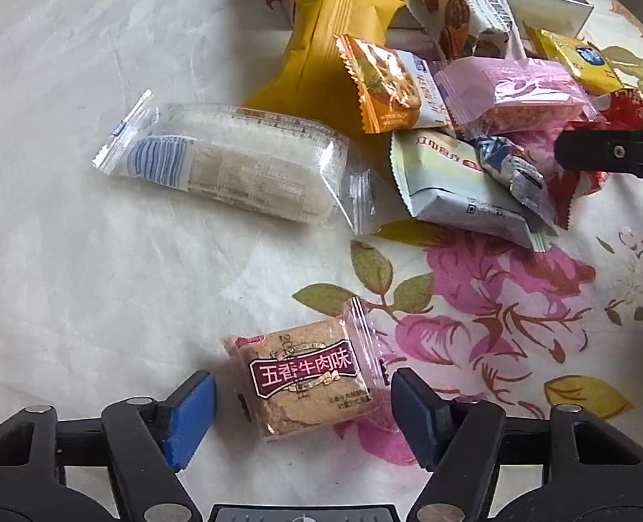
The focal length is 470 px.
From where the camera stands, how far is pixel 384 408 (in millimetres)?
164

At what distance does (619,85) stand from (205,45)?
11.85 inches

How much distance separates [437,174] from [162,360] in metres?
0.136

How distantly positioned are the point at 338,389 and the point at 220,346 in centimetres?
4.9

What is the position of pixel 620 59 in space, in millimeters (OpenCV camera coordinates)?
(290, -195, 350)

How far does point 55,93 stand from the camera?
21.8cm

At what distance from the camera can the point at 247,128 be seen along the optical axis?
0.626 feet

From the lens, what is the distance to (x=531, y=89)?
8.65 inches

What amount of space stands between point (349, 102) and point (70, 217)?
0.137m

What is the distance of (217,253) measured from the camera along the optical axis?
0.188 metres

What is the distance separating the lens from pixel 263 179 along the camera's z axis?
0.612 ft

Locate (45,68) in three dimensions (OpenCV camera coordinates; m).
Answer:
(-0.165, -0.117, 0.226)

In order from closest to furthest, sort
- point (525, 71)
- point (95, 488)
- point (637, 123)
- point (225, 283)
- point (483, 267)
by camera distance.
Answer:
point (95, 488)
point (225, 283)
point (483, 267)
point (525, 71)
point (637, 123)

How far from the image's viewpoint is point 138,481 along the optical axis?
2.63 inches

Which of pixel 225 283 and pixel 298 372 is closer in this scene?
pixel 298 372

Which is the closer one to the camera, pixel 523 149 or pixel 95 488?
pixel 95 488

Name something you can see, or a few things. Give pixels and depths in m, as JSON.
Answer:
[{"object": "floral cloth", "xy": [57, 273], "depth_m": 0.171}, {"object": "brown biscuit packet", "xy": [306, 377], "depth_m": 0.147}]

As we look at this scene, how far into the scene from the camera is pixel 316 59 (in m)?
0.200
